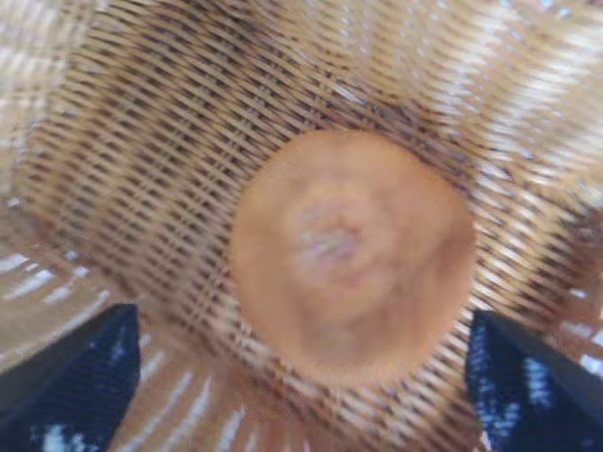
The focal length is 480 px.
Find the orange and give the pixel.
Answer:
(350, 249)

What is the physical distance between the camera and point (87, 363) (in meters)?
0.094

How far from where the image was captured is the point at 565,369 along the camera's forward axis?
0.090 m

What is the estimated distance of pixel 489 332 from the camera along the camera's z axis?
110 mm

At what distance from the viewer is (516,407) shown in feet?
0.324

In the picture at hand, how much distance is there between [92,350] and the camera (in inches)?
3.76

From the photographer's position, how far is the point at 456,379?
191mm

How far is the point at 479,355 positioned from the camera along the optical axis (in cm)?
11.5

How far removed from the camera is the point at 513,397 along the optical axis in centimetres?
10.0
